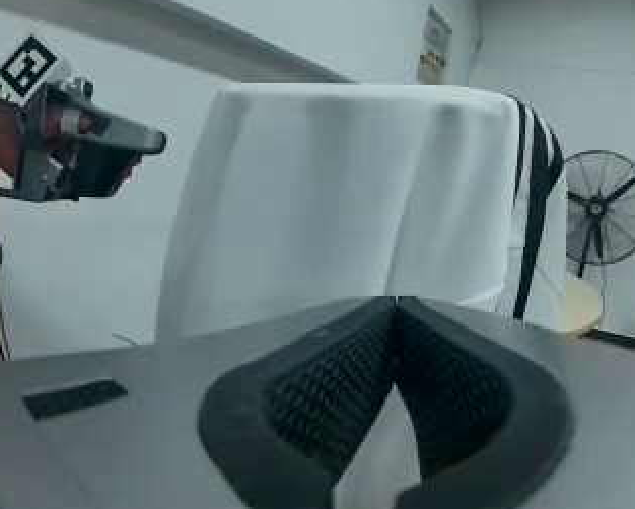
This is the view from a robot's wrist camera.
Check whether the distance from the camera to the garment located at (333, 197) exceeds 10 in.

no

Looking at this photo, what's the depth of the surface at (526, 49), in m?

1.779 m, roughly.

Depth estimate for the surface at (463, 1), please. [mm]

Depth: 1747 mm.

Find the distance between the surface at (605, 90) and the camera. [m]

1.438 m.

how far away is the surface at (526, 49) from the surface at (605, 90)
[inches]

Roughly 30.8 in in a straight line.

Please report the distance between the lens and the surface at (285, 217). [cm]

Maybe 16.3 cm.

